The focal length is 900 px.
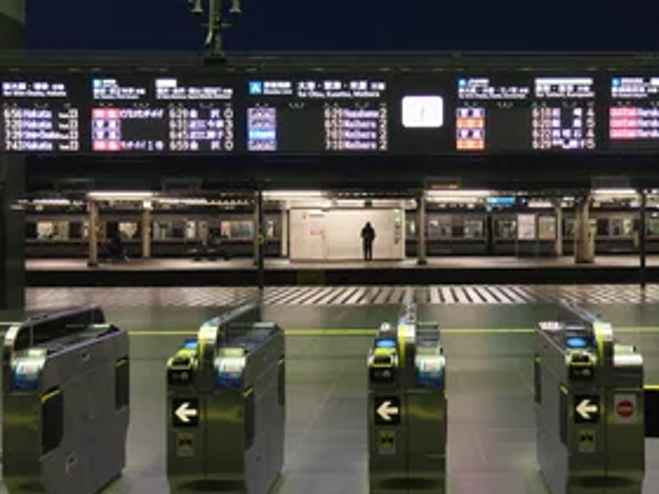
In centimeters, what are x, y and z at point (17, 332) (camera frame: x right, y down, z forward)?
(-193, 53, 600)

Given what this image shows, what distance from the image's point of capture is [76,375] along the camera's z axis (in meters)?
6.39

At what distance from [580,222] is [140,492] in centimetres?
2355

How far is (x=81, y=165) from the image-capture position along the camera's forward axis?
73.8ft

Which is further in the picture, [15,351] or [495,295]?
[495,295]

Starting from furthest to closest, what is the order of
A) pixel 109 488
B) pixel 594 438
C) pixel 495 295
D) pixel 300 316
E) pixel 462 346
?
pixel 495 295
pixel 300 316
pixel 462 346
pixel 109 488
pixel 594 438

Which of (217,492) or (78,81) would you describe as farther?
(78,81)

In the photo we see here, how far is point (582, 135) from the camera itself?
7308 mm

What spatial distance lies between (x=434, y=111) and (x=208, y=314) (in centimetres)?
1207

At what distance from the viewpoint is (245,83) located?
7.67 metres

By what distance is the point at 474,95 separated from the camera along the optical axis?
24.4ft

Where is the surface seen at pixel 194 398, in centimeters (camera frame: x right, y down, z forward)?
(-80, 91, 564)

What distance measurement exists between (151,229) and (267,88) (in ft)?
77.9

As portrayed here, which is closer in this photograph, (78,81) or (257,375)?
(257,375)

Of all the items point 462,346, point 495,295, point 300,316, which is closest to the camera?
point 462,346

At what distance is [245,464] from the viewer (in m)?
5.66

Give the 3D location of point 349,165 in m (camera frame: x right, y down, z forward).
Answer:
(0.56, -2.19, 24.26)

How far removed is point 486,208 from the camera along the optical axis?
29232 mm

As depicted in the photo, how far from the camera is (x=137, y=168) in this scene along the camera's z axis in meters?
22.1

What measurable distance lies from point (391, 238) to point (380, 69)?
21.5m

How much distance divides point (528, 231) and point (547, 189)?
2.89 metres

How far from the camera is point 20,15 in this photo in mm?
14593

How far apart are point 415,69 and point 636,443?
141 inches
